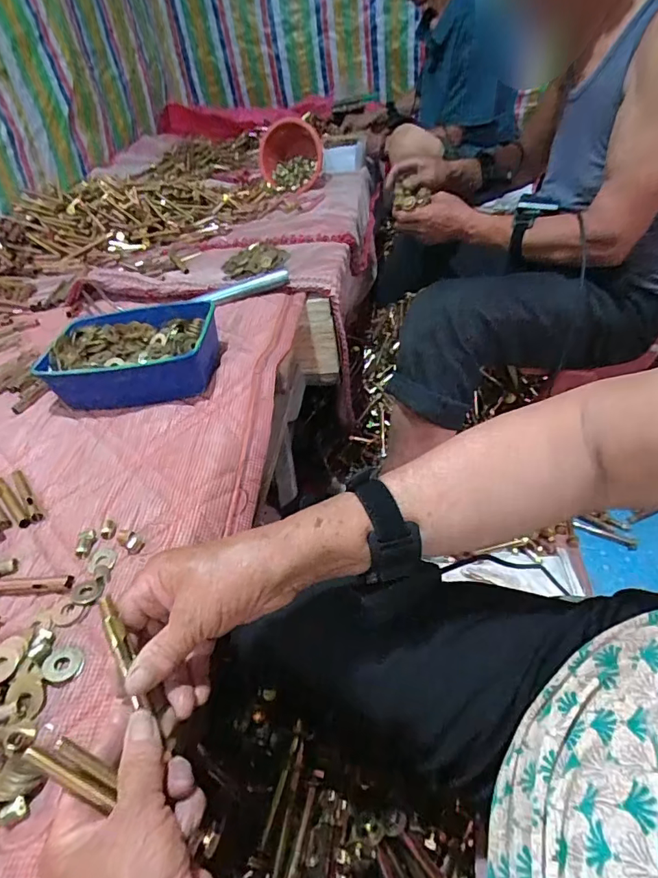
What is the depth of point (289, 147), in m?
1.178
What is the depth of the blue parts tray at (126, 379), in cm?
60.8
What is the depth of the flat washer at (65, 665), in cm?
34.8
